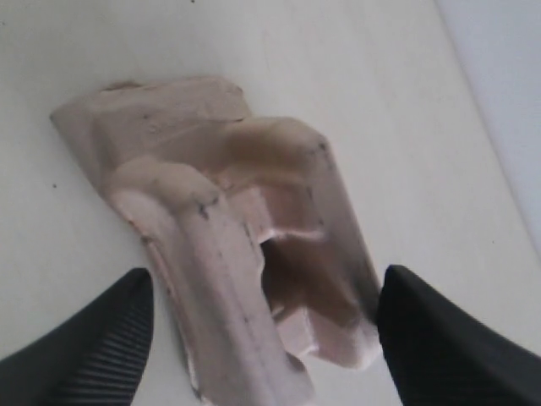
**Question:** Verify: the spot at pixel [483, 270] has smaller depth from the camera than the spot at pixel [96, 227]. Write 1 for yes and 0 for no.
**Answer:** 0

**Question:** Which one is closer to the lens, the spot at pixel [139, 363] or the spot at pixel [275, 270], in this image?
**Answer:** the spot at pixel [139, 363]

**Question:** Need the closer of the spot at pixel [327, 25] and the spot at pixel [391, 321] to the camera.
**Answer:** the spot at pixel [391, 321]

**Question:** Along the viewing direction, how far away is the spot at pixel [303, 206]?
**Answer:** 4.5 in

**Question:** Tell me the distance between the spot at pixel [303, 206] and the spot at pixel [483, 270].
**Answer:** 5.7 in

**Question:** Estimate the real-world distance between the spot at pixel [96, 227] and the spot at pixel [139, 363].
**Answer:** 2.2 in

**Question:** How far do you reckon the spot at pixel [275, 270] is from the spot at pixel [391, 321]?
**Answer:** 1.5 in

